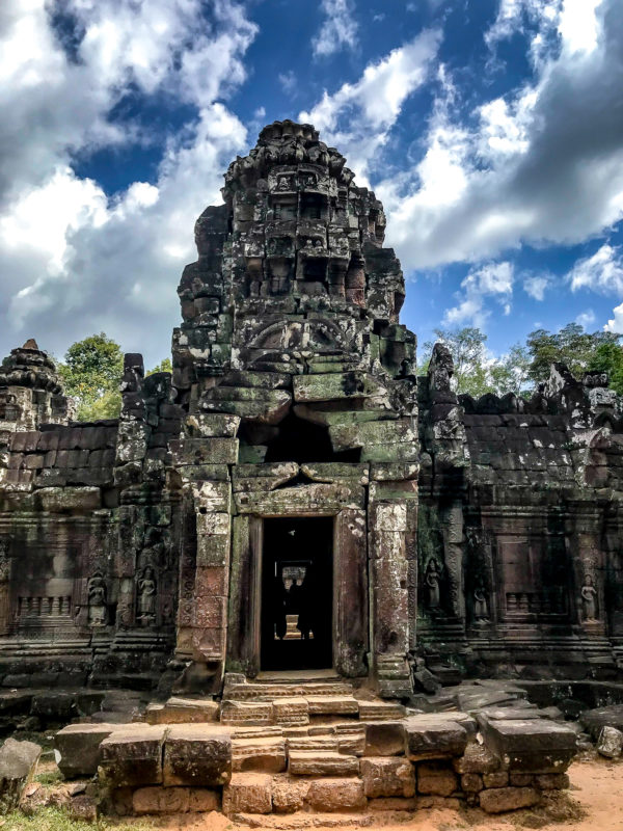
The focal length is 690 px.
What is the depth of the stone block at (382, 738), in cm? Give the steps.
Opposite edges: (364, 738), (405, 738)
True span ≈ 33.7 cm
Span in the image = 405 - 364 = 41 px
Depth = focal length · true span / span in the image = 690 · 33.7 / 41 = 567.1 cm
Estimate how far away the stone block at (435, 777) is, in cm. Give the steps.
Opposite edges: (416, 779), (458, 779)
True span ≈ 33.7 cm
Span in the image = 458 - 416 = 42 px
Depth = focal length · true span / span in the image = 690 · 33.7 / 42 = 553.6 cm
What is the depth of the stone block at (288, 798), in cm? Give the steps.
Opposite edges: (272, 795), (306, 795)
True span ≈ 27.0 cm
Span in the image = 306 - 272 = 34 px
Depth = focal length · true span / span in the image = 690 · 27.0 / 34 = 547.9 cm
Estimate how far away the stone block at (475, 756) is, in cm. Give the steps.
Opposite edges: (455, 764), (499, 764)
True span ≈ 35.6 cm
Span in the image = 499 - 455 = 44 px
Depth = focal length · true span / span in the image = 690 · 35.6 / 44 = 558.3 cm
